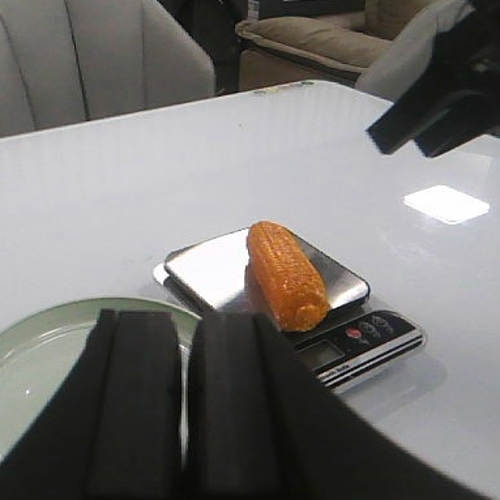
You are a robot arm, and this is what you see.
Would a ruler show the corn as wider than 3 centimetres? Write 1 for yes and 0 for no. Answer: 1
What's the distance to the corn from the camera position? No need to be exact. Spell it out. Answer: Forty-seven centimetres.
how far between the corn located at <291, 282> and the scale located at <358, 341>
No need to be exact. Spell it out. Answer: Eight centimetres.
